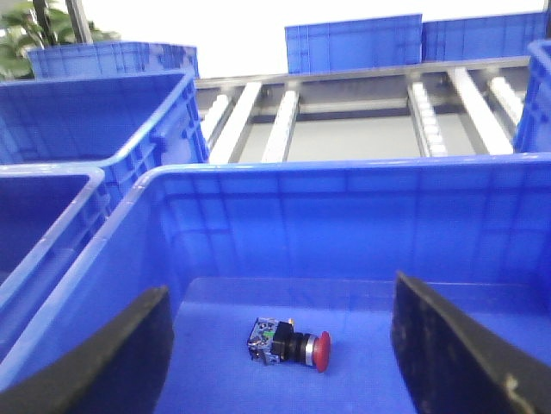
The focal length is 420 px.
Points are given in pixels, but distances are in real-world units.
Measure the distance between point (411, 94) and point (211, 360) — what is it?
78.9 centimetres

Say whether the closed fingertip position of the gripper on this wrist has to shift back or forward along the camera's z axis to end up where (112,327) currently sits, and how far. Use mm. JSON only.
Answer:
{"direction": "back", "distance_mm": 26}

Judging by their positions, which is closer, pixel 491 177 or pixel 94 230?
pixel 491 177

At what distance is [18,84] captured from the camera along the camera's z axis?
31.25 inches

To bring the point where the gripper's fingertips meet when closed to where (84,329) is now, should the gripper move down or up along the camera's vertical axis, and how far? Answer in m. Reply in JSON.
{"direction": "down", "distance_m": 0.071}

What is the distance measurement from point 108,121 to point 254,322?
52.0cm

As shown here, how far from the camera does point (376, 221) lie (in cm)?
44.9

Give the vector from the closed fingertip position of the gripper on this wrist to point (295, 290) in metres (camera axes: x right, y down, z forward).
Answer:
(0.024, 0.079, 0.387)

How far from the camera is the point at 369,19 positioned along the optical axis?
4.389 ft

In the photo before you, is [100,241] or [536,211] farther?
[536,211]

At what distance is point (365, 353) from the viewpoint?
43.0cm

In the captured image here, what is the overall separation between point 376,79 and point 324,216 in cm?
69.7

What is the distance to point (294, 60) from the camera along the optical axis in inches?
56.29

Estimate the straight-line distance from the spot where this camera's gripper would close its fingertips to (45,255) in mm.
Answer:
316

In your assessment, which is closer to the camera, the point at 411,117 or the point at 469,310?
the point at 469,310

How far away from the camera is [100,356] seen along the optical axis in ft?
0.261

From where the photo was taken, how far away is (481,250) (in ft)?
1.485

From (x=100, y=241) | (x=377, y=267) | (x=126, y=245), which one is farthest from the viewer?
(x=377, y=267)

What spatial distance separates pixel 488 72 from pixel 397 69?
203mm

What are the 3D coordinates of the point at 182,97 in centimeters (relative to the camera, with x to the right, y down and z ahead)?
(-14.3, -15.6, 67.0)

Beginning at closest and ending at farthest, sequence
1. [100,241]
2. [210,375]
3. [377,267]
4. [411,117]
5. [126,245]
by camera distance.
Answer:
[100,241] → [126,245] → [210,375] → [377,267] → [411,117]

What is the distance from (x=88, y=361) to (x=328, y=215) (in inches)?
15.24

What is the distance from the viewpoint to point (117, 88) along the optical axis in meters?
0.765

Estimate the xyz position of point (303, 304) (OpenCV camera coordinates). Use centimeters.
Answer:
(3.5, 12.3, 48.6)

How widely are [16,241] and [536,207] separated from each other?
603 millimetres

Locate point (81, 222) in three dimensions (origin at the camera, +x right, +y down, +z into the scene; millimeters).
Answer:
(-188, 24, 419)

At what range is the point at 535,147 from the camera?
0.609 meters
